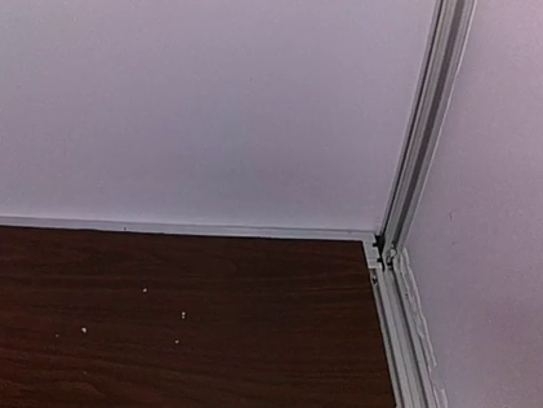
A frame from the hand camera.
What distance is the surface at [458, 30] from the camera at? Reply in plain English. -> The surface at [458, 30] has a depth from the camera of 410 millimeters.
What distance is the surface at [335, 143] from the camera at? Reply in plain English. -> The surface at [335, 143] has a depth from the camera of 522 millimeters.
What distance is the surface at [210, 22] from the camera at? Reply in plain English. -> The surface at [210, 22] has a depth from the camera of 437 millimeters.
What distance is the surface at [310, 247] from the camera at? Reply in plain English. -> The surface at [310, 247] has a depth from the camera of 555 millimeters.
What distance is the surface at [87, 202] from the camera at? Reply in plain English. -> The surface at [87, 202] has a depth from the camera of 569 millimeters.
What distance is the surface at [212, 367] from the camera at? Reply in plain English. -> The surface at [212, 367] has a depth from the camera of 411 millimeters.
